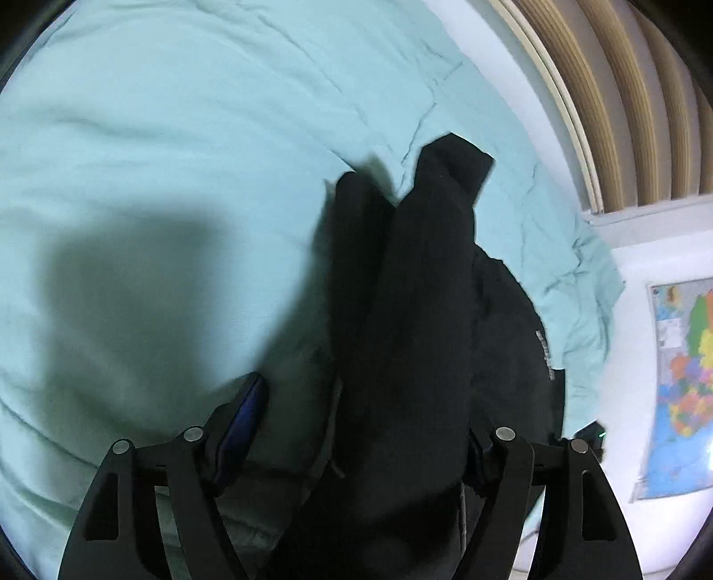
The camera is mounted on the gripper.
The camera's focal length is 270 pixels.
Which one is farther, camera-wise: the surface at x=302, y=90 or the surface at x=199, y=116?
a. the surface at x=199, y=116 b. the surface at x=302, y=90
b
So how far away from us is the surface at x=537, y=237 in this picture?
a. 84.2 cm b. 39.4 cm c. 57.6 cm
c
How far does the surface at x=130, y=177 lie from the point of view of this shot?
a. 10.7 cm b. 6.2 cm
a
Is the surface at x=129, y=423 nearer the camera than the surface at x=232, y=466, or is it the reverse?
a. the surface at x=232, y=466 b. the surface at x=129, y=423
a
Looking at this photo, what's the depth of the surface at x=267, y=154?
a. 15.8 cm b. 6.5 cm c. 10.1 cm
a
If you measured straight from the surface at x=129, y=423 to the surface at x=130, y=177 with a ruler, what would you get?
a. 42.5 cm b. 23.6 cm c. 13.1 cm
c
